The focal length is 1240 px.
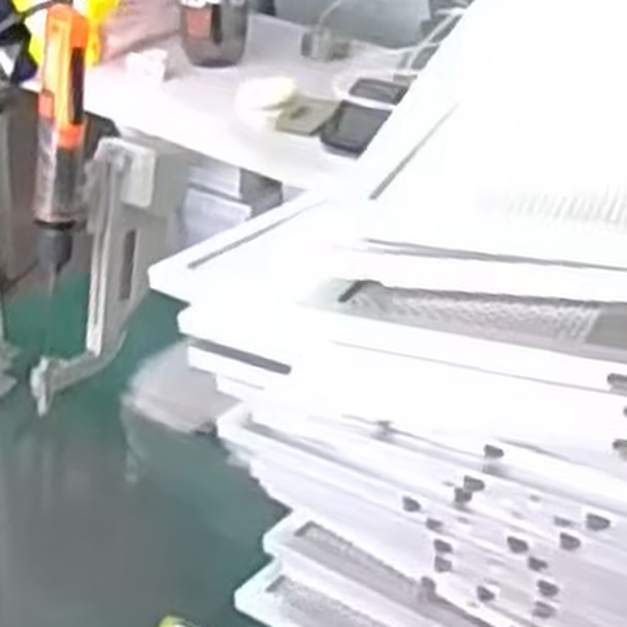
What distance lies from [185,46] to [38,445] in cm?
83.2

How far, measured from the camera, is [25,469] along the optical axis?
75.44 inches

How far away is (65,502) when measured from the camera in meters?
1.95

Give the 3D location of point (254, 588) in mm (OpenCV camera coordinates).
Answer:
(-32, 146, 670)

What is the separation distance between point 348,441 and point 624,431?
21.0 cm

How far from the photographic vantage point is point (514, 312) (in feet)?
1.37

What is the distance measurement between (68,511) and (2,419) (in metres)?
0.36

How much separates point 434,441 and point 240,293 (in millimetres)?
115

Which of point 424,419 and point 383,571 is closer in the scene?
point 424,419

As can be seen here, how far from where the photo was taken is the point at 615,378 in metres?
0.38

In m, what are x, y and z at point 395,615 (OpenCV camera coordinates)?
(0.040, 0.148, 0.623)

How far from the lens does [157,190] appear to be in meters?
1.01

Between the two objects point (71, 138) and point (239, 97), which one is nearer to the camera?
point (71, 138)

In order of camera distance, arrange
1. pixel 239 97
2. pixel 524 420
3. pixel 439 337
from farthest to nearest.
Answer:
pixel 239 97, pixel 524 420, pixel 439 337

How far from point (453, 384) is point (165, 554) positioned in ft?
5.13

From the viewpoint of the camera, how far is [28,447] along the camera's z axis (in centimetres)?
191.0

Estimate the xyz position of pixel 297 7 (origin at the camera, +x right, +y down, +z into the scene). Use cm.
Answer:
(-2.2, -40.9, 163.1)

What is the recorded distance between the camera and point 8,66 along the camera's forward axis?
138.7 cm

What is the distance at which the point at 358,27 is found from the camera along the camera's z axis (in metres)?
1.54

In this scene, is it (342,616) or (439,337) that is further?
(342,616)

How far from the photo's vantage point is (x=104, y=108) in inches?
46.47

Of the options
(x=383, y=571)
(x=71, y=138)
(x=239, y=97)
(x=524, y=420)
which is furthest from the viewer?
(x=239, y=97)

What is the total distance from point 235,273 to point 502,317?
184mm
